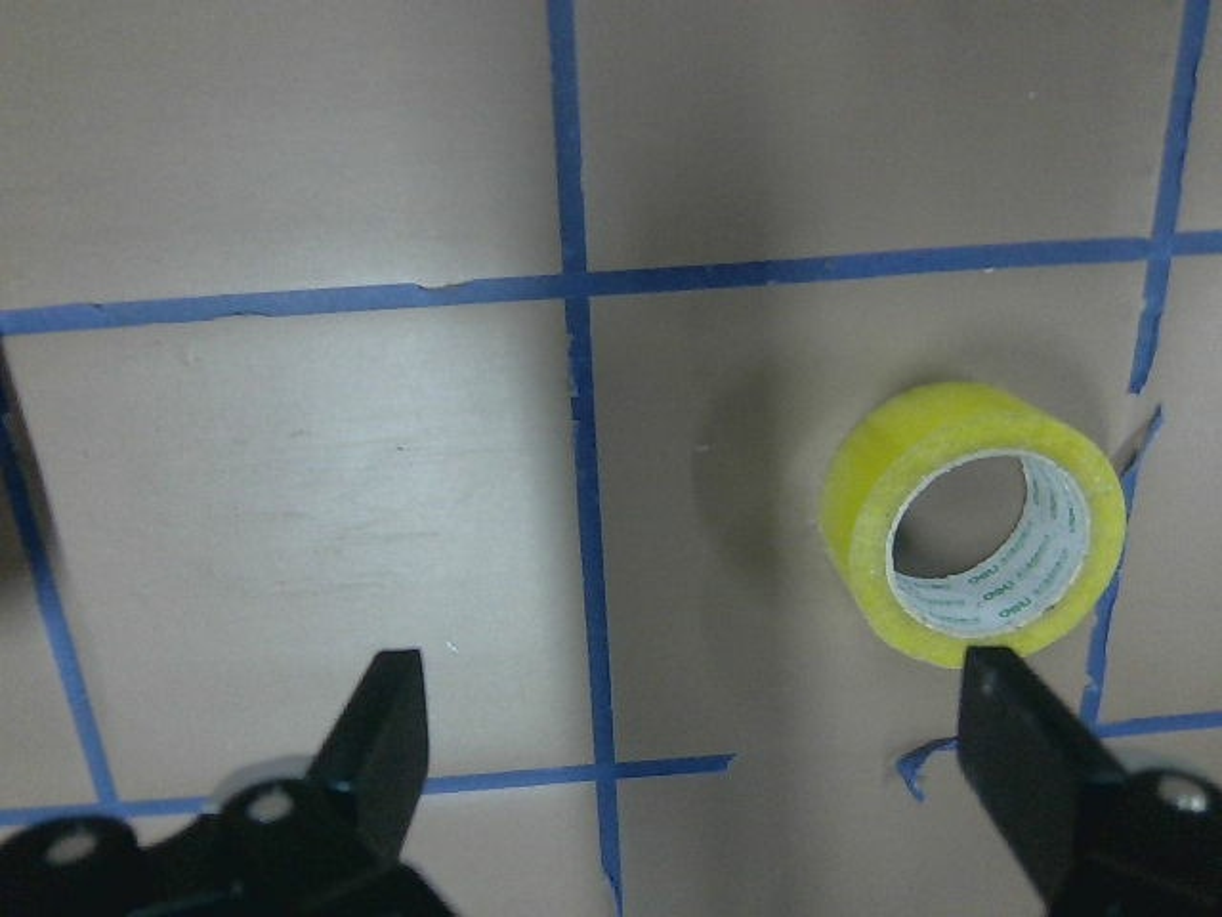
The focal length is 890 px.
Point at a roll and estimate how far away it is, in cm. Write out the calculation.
Pixel: (1028, 593)
Opposite edges: (834, 456), (1097, 600)
Apparent span = sqrt((1097 - 834)**2 + (600 - 456)**2) = 300 px
Real span ~ 12.0 cm
Distance = focal length * real span / apparent span = 890 * 12.0 / 300 = 35.6 cm
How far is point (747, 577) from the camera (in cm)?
40.2
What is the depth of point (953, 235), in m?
0.355
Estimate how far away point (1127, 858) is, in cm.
8.9
